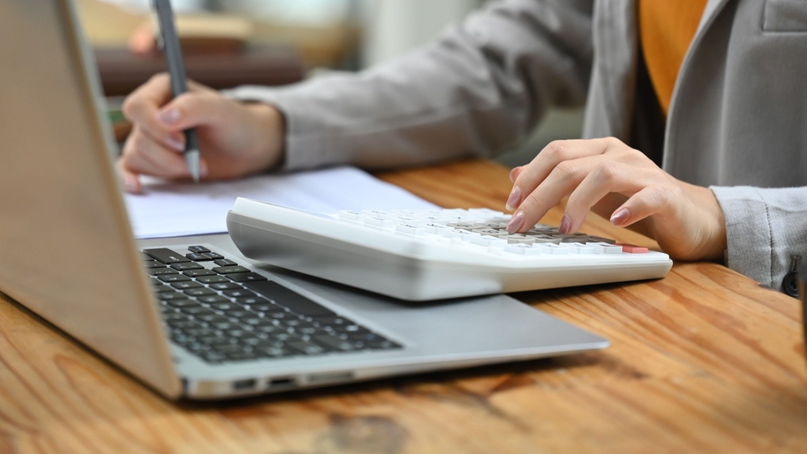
How long is the white calculator in actual size (mm)? 189 mm
In this picture, how far from the camera is the black laptop key at column 288, row 298 (mm)? 666 mm
Estimate, in the real 3D scene, the distance from the black laptop key at column 288, row 298 to the white calculator at column 431, row 252. Measure in mm. 62 mm
